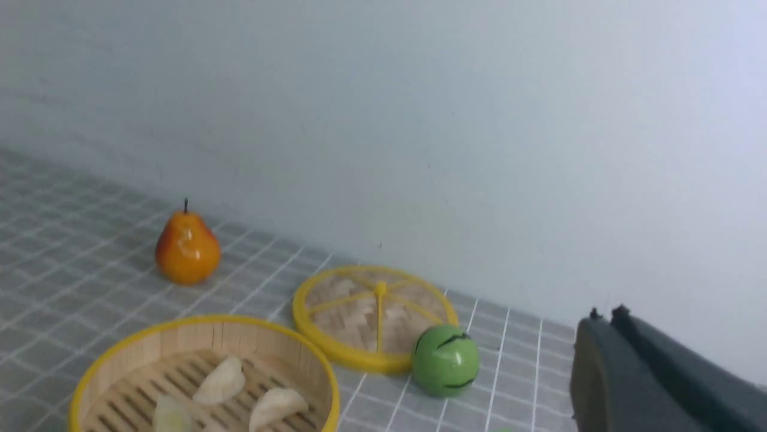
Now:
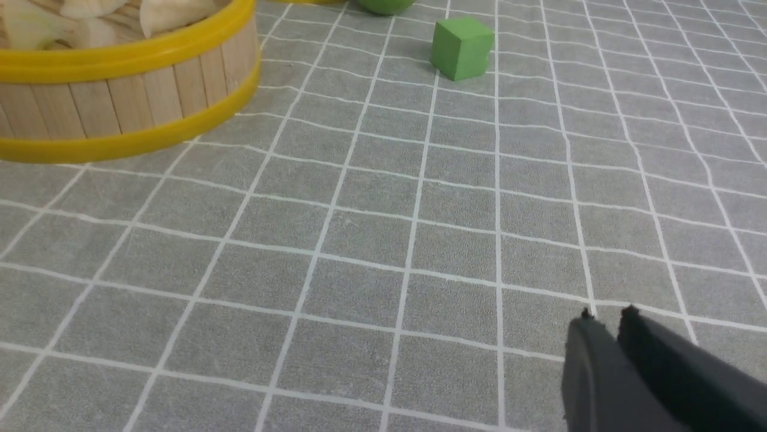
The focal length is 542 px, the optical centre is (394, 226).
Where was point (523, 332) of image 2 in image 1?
out of view
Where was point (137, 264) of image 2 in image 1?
out of view
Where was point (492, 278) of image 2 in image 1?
out of view
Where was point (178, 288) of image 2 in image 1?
out of view
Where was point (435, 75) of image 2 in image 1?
out of view
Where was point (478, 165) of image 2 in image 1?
out of view
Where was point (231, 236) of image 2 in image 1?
out of view
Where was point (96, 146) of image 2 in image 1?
out of view
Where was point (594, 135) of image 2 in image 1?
out of view
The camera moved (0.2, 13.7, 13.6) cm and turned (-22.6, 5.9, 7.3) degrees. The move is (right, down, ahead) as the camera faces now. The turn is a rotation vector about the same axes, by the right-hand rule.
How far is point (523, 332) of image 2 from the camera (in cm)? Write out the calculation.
Match in image 1: out of view, so can't triangulate
Depth by eye ≈ 26.3 cm
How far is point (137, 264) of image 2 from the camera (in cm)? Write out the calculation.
Match in image 1: out of view, so can't triangulate
Depth by eye ≈ 27.1 cm
